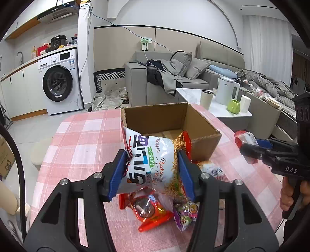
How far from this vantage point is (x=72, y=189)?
0.201 feet

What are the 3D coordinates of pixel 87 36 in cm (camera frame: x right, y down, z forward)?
(-77.3, -102.4, 101.7)

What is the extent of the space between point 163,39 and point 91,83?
138.5 centimetres

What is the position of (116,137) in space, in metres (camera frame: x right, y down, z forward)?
(-0.111, 0.050, 0.358)

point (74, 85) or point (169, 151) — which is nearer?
point (169, 151)

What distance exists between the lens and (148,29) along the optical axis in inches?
61.13

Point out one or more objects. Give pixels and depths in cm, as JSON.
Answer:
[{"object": "cloth", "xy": [83, 139], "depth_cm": 33.3}, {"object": "open cardboard box", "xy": [201, 133], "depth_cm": 29.1}, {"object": "purple candy bag", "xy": [186, 213], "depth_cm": 14.0}, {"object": "red-orange packet", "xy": [151, 211], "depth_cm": 15.4}, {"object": "white noodle-snack bag", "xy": [155, 159], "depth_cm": 10.2}]

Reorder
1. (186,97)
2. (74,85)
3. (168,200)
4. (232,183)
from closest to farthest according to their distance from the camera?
(232,183) → (168,200) → (186,97) → (74,85)

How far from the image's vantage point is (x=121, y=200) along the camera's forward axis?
0.515 ft

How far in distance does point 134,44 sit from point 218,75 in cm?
143.4

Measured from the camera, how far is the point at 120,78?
186.7 cm

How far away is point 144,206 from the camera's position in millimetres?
162

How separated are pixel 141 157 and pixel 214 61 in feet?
8.759

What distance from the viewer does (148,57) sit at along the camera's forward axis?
1698mm

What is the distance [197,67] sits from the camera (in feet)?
5.181

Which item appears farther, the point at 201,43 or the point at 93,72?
the point at 201,43

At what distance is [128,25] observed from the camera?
1441 millimetres

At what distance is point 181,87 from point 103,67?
4.173ft
